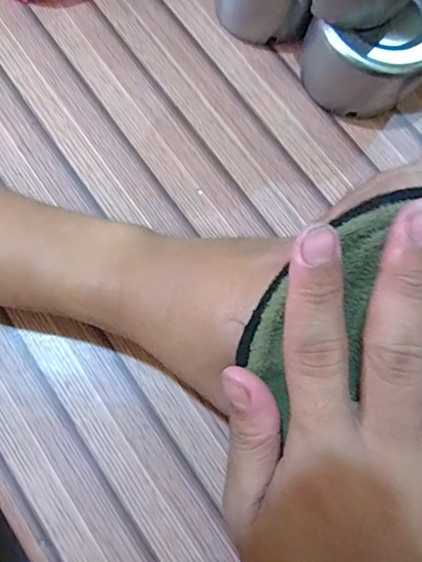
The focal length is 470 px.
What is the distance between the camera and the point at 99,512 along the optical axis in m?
0.255

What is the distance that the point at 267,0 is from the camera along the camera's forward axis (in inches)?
12.75

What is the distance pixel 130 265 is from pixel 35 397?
11.2 centimetres

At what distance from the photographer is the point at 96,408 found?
27.0 centimetres

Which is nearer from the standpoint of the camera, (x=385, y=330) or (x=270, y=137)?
(x=385, y=330)

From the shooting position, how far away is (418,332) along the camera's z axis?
0.503 feet

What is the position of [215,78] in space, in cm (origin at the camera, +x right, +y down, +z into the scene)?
(0.2, -14.4, 34.4)

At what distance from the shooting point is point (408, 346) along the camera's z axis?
15.5 centimetres

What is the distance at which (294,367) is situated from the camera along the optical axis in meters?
0.166

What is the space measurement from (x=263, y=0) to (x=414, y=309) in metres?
0.264

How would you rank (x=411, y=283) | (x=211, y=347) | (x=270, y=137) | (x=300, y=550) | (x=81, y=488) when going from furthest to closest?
(x=270, y=137) > (x=81, y=488) > (x=211, y=347) > (x=300, y=550) > (x=411, y=283)

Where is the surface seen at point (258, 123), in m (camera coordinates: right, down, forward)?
(0.032, -0.110, 0.339)

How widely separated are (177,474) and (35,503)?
8.1cm

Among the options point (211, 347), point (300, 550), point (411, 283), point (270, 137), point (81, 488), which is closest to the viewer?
point (411, 283)

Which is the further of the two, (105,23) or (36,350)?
(105,23)

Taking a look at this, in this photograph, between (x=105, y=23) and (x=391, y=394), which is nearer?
(x=391, y=394)

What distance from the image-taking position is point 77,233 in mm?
231

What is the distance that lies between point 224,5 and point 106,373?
0.890 feet

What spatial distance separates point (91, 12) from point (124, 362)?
0.258 metres

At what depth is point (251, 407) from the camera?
7.00 inches

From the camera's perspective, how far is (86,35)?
33.7cm

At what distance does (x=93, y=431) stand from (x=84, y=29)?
280 mm

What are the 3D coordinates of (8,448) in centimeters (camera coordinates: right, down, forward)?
(-11.7, 9.7, 25.9)
